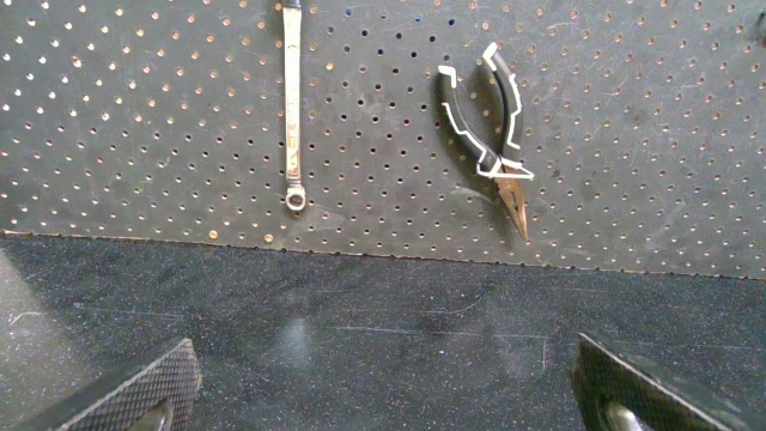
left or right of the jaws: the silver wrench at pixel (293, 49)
left
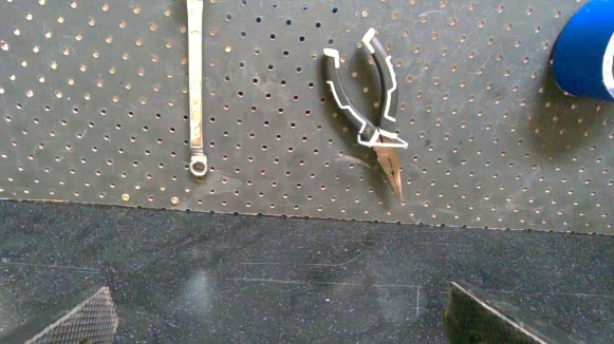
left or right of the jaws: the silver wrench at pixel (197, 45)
left
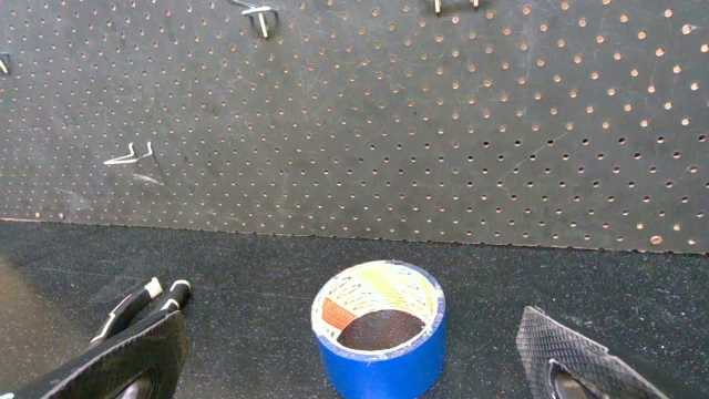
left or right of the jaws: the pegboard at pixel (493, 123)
right
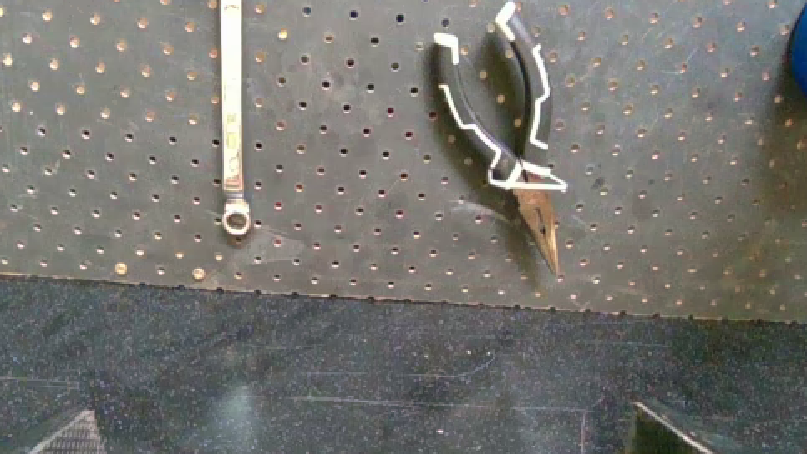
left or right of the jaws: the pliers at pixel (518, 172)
right
